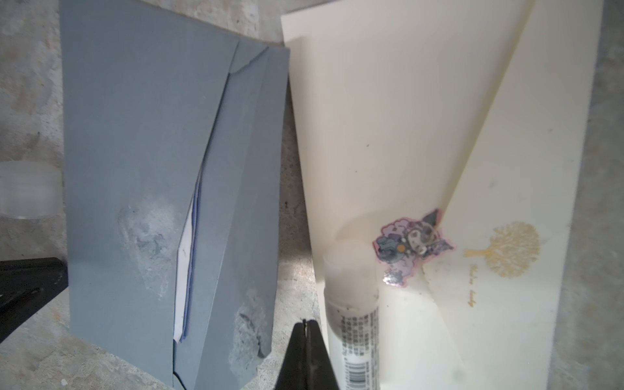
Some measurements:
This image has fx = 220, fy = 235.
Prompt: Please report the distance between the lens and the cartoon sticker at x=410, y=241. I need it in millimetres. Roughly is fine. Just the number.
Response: 105

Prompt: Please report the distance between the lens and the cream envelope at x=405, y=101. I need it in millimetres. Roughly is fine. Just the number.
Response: 91

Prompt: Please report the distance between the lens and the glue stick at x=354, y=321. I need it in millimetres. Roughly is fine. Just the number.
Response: 86

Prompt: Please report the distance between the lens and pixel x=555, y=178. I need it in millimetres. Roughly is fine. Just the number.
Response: 88

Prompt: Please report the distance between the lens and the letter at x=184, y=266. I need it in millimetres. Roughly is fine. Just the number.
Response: 137

